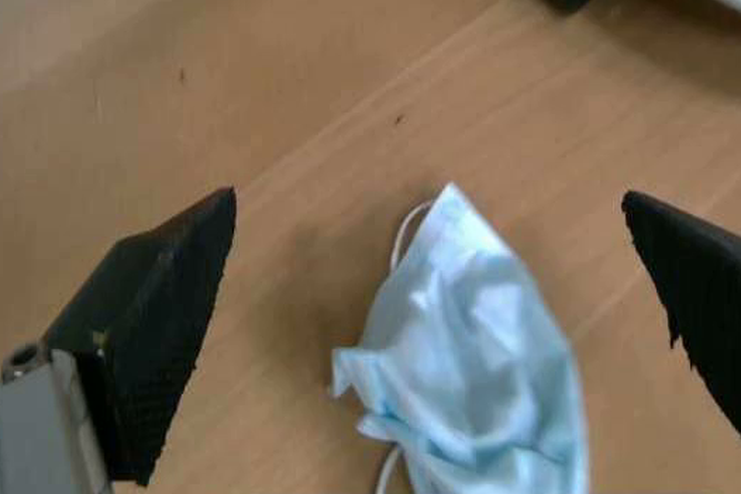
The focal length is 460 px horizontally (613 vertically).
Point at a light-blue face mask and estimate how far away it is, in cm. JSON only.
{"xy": [462, 368], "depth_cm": 18.5}
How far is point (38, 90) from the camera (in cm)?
28.2
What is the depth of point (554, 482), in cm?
16.7
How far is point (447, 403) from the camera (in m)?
0.18
